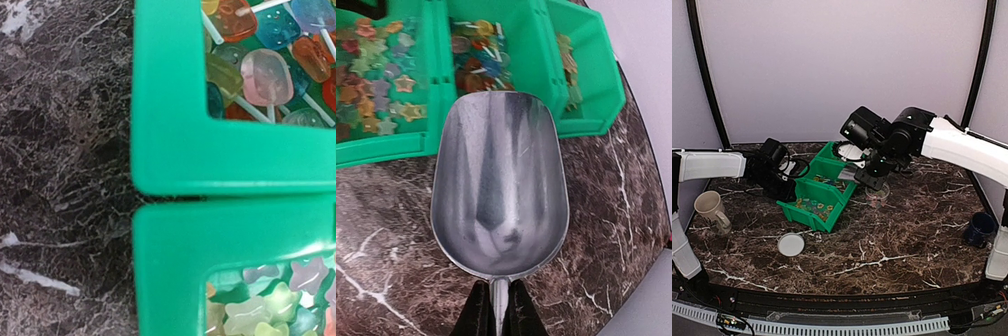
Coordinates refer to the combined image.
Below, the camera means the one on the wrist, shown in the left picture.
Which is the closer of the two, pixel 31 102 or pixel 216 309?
pixel 216 309

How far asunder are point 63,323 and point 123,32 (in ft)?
0.488

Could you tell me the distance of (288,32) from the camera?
0.122m

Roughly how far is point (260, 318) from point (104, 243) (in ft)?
0.255

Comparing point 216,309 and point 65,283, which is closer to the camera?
point 216,309

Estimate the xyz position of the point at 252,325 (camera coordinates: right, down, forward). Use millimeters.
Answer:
(35, 65, 115)

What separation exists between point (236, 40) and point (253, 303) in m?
0.108

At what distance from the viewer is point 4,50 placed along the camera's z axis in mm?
135

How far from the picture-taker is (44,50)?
13.9cm

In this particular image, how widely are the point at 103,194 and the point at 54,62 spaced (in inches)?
2.72

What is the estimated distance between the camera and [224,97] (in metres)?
0.114

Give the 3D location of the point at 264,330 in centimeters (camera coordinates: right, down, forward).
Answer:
(4.1, 6.9, 11.6)

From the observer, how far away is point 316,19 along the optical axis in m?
0.123

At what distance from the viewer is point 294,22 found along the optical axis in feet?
0.402

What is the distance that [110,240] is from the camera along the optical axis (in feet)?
0.463

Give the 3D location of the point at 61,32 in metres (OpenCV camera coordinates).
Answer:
(-0.054, -0.069, 0.141)

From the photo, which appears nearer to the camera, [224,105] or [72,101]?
[224,105]

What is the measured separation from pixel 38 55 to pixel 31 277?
4.25 inches

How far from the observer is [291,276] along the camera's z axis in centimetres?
11.9

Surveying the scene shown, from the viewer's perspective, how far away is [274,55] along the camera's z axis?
0.118 meters

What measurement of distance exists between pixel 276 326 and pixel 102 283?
83mm
